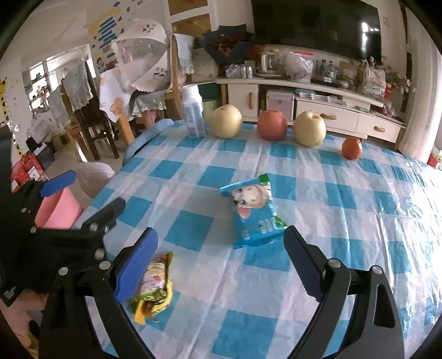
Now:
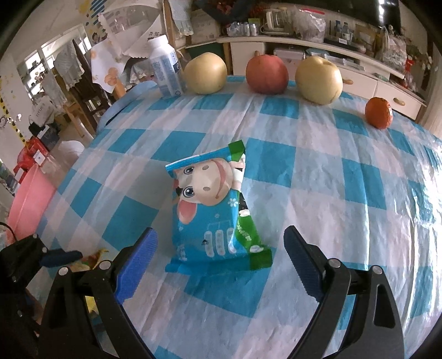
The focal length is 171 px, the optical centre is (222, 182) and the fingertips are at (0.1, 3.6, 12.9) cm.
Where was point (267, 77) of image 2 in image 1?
[273, 129]
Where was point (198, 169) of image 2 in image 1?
[245, 190]
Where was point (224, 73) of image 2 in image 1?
[240, 122]
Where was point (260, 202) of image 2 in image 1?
[279, 210]
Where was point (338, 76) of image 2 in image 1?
[322, 125]
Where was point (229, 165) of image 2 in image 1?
[263, 188]
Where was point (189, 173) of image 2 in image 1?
[240, 192]
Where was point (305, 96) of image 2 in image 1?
[298, 141]
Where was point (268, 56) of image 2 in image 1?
[273, 111]
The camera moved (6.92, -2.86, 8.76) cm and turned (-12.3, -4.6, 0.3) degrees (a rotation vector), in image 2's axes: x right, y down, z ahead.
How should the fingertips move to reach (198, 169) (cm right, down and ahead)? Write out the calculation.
Same point in image 1: (245, 190)
Lens distortion: small
With the camera's turn undone = (245, 190) rotated by (12.3, 4.6, -0.3) degrees = (260, 153)
Parallax in x = 260 - 198 = 62 px
Pixels from centre = 260 - 222 = 38 px
Depth = (focal length * move right - pixels from centre * move ahead) / parallax = (171 * 6.92 - 38 * 8.76) / 62 = (1183.32 - 332.88) / 62 = 850.44 / 62 = 13.7 cm
Right of the camera = (x - centre x) * depth / focal length = (198 - 222) * 13.7 / 171 = -1.9 cm
Down from the camera = (y - centre y) * depth / focal length = (169 - 182) * 13.7 / 171 = -1.0 cm
From the fingertips = (right, down, depth) - fingertips = (-1.9, -1.0, 13.7) - (0.1, 3.6, 12.9) = (-2.0, -4.6, 0.8) cm
Between the fingers? no
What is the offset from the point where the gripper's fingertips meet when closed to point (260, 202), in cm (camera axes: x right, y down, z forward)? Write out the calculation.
Same point in image 1: (279, 210)
Lens distortion: too large to triangulate
Estimated depth: about 14.3 cm
Right of the camera = (x - centre x) * depth / focal length = (260 - 222) * 14.3 / 171 = 3.2 cm
Down from the camera = (y - centre y) * depth / focal length = (202 - 182) * 14.3 / 171 = 1.7 cm
From the fingertips = (right, down, depth) - fingertips = (3.2, 1.7, 14.3) - (0.1, 3.6, 12.9) = (3.1, -1.9, 1.4) cm
Between the fingers? no
